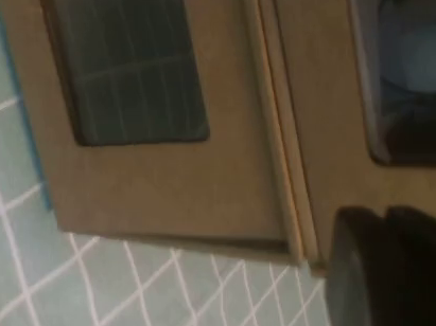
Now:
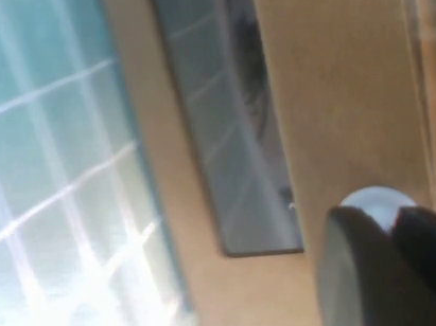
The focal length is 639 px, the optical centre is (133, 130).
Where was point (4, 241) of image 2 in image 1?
out of view
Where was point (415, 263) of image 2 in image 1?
on the gripper
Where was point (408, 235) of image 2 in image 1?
on the gripper
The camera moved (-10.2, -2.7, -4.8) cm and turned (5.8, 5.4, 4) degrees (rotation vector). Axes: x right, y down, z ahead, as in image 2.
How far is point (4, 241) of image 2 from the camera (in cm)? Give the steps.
Match in image 1: out of view, so can't triangulate
Depth by eye ≈ 28.9 cm
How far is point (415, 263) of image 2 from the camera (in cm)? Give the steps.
Match in image 1: it moves with the camera, so can't triangulate
Depth by eye ≈ 9.3 cm
